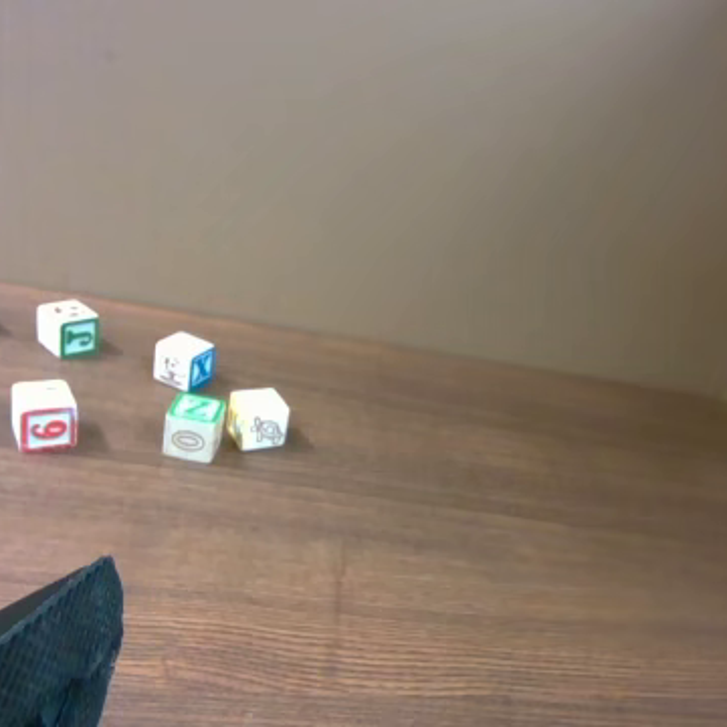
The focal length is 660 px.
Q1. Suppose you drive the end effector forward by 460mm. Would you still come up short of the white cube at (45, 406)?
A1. no

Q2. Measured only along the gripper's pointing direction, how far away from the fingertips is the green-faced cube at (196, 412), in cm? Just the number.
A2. 28.1

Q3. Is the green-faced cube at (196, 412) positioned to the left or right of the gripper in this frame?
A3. left

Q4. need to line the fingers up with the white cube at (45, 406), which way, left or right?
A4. left

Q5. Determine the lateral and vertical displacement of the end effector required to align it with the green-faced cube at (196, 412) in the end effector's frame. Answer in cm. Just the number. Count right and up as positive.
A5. -15.2, -12.5

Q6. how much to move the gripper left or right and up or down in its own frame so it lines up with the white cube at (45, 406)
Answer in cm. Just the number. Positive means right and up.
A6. -22.9, -10.8

